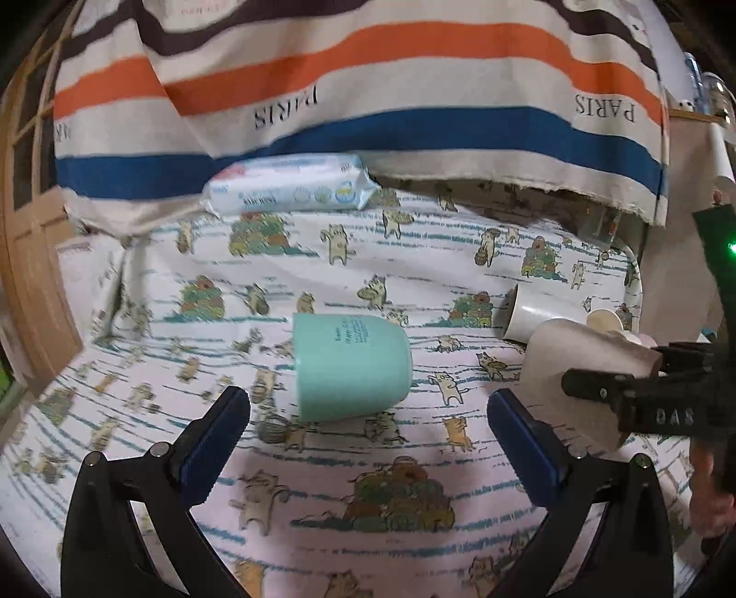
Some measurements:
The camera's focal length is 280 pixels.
<question>Pixel <323, 421> from pixel <258, 531>, distance? Answer in cm.</question>
<answer>About 10.4 cm.</answer>
<question>Quick one: depth of pixel <323, 421>? Answer in cm.</question>
<answer>About 21.3 cm.</answer>
<question>Where along the depth axis is pixel <526, 244>, counting from the camera? Answer in cm.</question>
<answer>About 35.2 cm.</answer>
<question>Depth to pixel <179, 142>, please. Answer in cm.</question>
<answer>About 27.0 cm.</answer>
<question>Compute the norm of the vector from pixel <434, 432> to pixel <179, 142>. Answer in cm.</question>
<answer>About 45.4 cm.</answer>
<question>From this vantage point, how far off is pixel <352, 152>? Answer in cm.</question>
<answer>About 36.6 cm.</answer>
